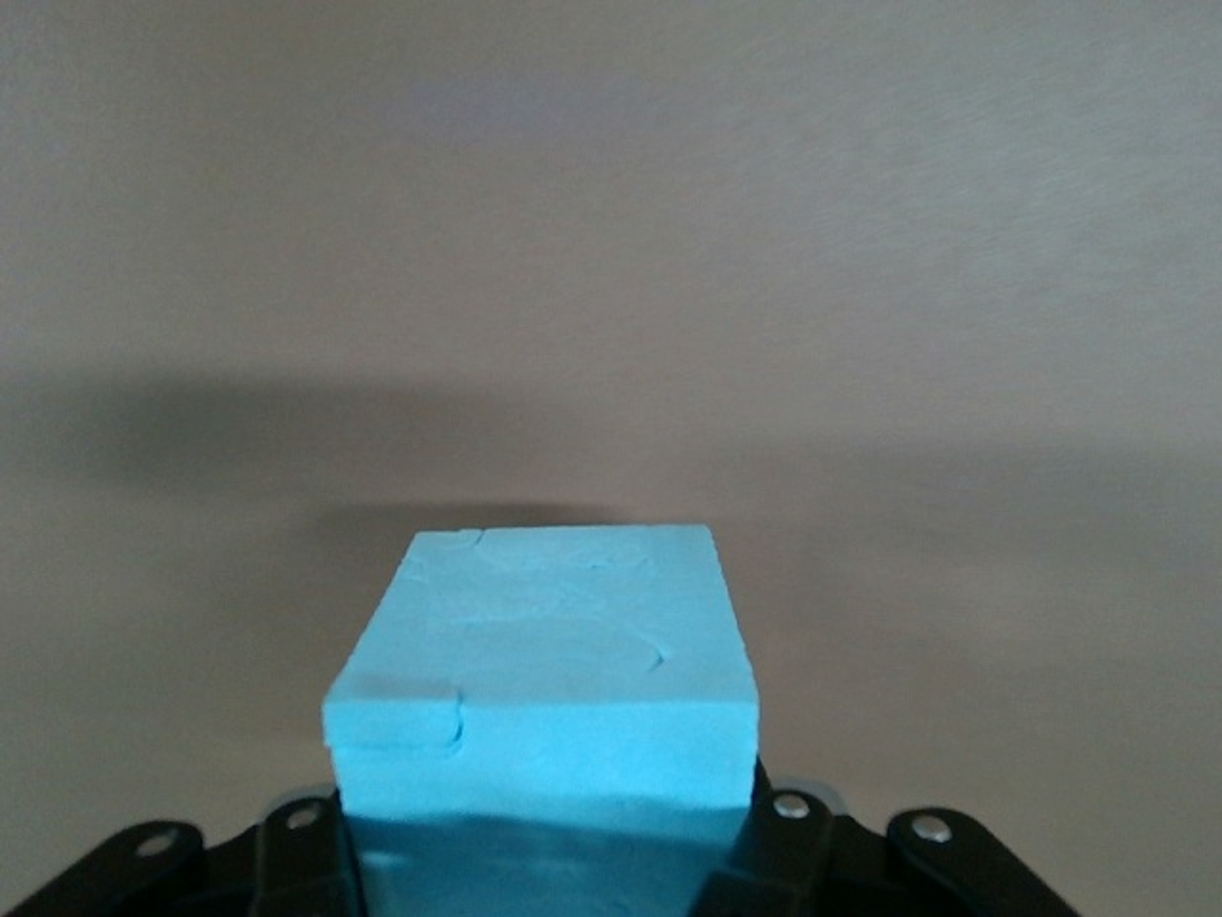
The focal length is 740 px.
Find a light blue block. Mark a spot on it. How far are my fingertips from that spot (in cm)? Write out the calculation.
Where the fingertips would meet: pixel (567, 730), depth ≈ 16.4 cm
Light blue block: pixel (545, 688), depth ≈ 10.6 cm
Forward = object depth − fingertip depth = 10.6 − 16.4 = -5.8 cm
Right of the fingertips ≈ 0.1 cm
Down from the fingertips ≈ -2.7 cm
Distance = √(forward² + right² + down²) = √((-5.8)² + 0.1² + (-2.7)²) = 6.4 cm
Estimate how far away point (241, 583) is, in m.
0.216
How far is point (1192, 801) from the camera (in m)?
0.221
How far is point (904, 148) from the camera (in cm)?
18.8
